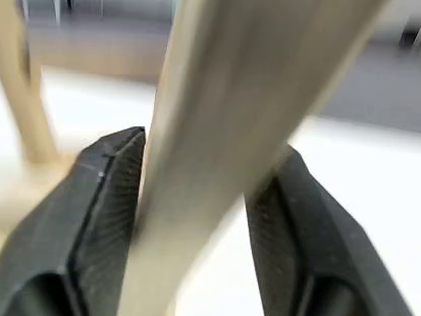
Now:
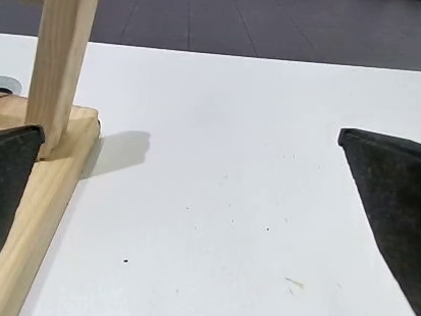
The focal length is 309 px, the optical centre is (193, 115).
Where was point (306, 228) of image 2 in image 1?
out of view
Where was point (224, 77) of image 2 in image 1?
[329, 170]
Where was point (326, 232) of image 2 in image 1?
out of view
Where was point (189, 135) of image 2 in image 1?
hidden
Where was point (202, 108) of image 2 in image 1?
hidden
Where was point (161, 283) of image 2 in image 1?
out of view
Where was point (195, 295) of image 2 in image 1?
out of view
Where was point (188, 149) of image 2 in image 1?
hidden
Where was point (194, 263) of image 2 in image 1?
out of view
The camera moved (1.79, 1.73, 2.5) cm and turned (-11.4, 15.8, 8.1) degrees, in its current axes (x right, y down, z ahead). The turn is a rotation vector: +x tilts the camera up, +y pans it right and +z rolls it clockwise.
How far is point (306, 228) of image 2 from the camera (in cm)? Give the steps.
Same point in image 1: out of view, so can't triangulate
Depth: about 20.9 cm
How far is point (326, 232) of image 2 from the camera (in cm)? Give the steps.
Same point in image 1: out of view, so can't triangulate
Depth: about 20.9 cm
